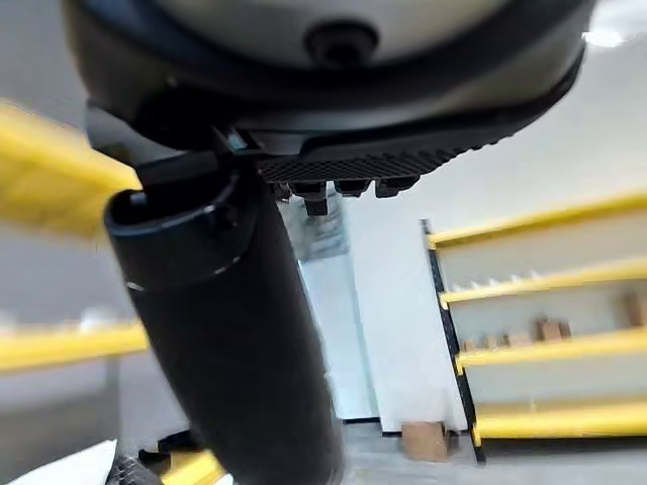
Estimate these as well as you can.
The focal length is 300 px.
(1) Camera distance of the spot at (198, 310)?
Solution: 62 mm or so.
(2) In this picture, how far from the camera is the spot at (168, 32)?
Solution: I'd estimate 42 mm.
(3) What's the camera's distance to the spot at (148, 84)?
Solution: Close to 47 mm.
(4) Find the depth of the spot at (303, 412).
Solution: It's about 81 mm away.
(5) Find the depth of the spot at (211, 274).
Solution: Around 59 mm.
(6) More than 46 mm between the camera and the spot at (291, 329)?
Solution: Yep
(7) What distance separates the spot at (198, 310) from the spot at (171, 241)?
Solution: Close to 15 mm.
